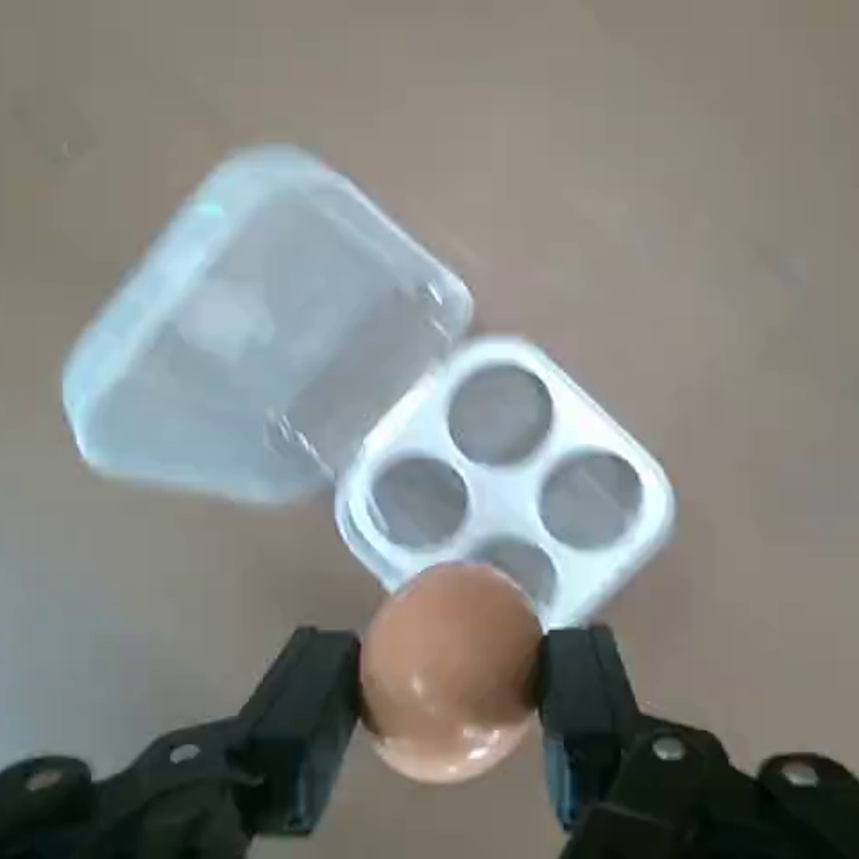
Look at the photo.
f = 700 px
gripper aperture needed for the egg?
Answer:
Approximately 34 mm
What depth would a depth sensor at the camera report for the egg?
Answer:
Approximately 127 mm
